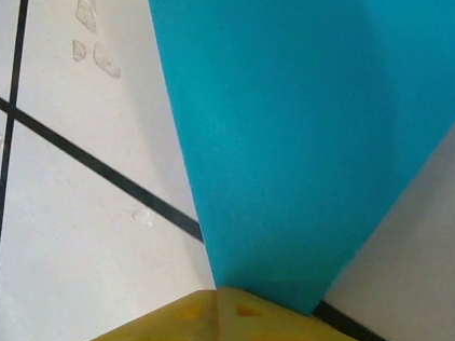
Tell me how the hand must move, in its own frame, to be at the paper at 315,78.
right 17 millimetres, up 51 millimetres and forward 6 millimetres
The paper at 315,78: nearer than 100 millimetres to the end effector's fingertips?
yes
